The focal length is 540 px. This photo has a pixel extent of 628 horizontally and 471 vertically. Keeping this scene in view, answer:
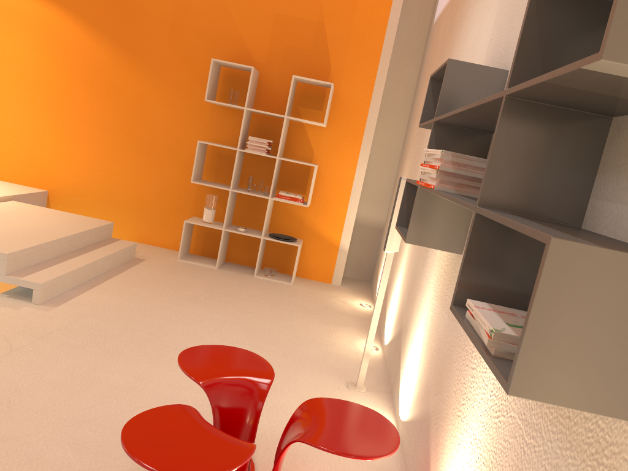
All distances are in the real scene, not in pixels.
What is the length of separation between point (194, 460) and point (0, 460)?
100 centimetres

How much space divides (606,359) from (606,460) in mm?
275

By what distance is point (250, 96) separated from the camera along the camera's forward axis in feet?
17.4

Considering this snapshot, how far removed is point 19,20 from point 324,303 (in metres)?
4.27

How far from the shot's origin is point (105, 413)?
250cm

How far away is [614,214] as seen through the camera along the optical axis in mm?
1154

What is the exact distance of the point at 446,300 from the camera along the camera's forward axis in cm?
246

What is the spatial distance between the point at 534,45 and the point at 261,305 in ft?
11.9

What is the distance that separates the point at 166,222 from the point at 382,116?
2.63 m

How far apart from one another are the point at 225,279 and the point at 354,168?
175cm

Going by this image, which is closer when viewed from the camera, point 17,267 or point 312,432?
point 312,432

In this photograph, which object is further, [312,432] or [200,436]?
[312,432]

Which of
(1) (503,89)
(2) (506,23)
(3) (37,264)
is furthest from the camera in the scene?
(3) (37,264)

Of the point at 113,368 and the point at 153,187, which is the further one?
the point at 153,187

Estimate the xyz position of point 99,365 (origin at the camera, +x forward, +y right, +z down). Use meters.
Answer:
(2.94, -1.16, 0.71)

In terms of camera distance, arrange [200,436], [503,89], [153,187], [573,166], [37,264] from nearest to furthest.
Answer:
1. [573,166]
2. [200,436]
3. [503,89]
4. [37,264]
5. [153,187]

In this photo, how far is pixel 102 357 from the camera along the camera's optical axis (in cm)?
304

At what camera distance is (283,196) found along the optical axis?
532 centimetres

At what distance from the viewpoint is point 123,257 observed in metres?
4.95

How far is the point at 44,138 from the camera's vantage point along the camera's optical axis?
5768 mm

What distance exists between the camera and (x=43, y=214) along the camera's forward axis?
4.92m

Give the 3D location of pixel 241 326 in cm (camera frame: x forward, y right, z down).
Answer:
(399, -53, 67)

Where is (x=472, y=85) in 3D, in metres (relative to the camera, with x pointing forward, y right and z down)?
(2.25, 0.66, -0.62)
